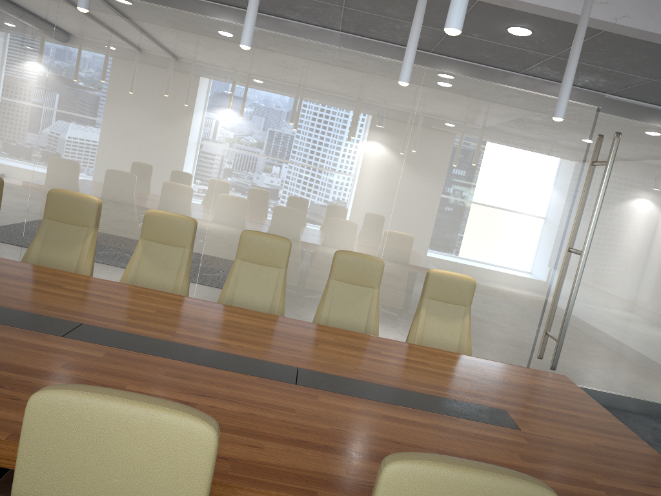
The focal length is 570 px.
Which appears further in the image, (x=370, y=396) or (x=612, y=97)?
(x=612, y=97)

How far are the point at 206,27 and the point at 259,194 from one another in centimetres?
187

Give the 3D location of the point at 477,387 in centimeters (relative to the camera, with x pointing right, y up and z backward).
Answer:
(92, -87, -359)

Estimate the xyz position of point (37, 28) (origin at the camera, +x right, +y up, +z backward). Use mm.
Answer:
(-3143, 2353, -6146)

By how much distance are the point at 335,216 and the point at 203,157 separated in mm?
1612

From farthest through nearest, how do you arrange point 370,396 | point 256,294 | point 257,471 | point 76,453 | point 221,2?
point 221,2, point 256,294, point 370,396, point 257,471, point 76,453

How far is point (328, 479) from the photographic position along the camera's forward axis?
2120mm

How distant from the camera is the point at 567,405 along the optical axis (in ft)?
11.9

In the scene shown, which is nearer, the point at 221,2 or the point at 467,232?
the point at 221,2

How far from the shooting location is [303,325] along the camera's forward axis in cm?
413

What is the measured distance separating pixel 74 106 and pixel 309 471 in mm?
5476

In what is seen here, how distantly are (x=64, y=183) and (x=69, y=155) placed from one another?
31 cm

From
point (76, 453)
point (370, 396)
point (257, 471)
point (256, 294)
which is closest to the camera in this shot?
point (76, 453)

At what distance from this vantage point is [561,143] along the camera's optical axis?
6.40m

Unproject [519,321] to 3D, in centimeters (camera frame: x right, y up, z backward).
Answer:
(220, -86, -666)

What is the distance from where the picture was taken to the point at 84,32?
616 centimetres

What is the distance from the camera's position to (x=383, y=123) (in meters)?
6.34

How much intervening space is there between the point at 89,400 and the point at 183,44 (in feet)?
18.5

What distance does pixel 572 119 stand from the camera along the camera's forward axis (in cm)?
637

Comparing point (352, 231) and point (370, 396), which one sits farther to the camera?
point (352, 231)

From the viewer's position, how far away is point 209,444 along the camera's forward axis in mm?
1282

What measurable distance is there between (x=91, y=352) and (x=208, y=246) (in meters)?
3.73

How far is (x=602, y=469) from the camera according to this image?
2753 mm
